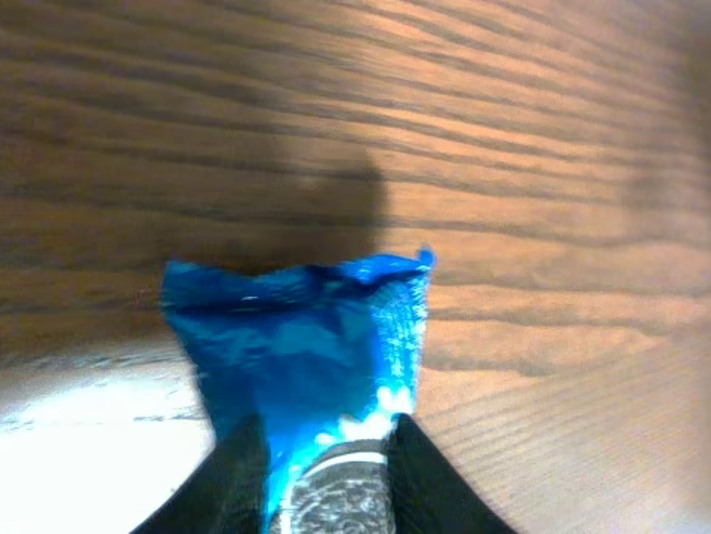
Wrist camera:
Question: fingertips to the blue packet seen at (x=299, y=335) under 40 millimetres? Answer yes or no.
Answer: Yes

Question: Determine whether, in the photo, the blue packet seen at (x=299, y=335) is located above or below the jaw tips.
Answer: Above

